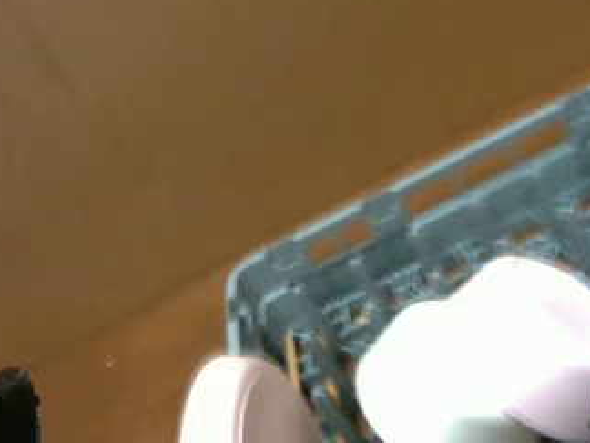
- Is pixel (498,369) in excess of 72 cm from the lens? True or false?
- False.
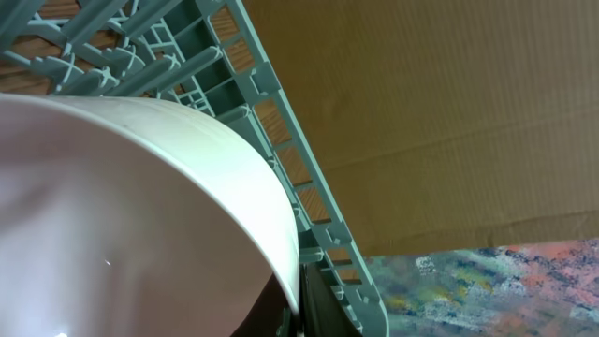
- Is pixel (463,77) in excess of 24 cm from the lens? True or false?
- True.
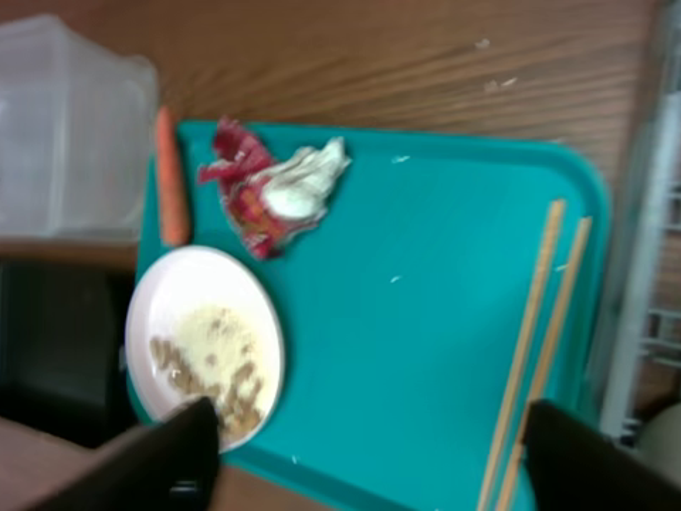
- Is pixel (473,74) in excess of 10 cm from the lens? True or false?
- True.
